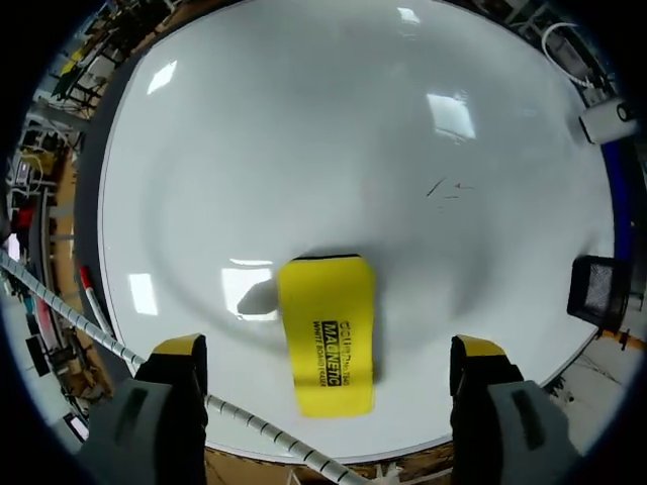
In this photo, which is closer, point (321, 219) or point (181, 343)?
point (181, 343)

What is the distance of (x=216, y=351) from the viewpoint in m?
0.138

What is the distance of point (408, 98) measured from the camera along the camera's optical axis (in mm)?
122

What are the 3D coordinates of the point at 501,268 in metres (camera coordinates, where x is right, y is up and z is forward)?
(0.137, -0.017, 0.127)

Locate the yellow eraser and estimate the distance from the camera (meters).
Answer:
(329, 334), 0.107 meters

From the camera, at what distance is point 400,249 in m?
0.130

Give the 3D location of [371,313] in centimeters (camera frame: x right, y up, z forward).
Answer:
(2.2, -3.5, 10.6)

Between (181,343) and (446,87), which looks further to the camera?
(446,87)

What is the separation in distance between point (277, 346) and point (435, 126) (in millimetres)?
194

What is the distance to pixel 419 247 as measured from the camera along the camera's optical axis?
129mm

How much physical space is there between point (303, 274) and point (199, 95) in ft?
0.596

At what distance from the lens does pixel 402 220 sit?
0.128 meters

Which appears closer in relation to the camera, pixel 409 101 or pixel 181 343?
pixel 181 343

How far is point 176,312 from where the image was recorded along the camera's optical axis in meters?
0.137

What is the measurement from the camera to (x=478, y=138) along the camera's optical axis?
0.122 metres

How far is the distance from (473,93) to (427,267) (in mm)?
164

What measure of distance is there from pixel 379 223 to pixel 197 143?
0.491 ft

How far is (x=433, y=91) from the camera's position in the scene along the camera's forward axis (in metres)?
0.121
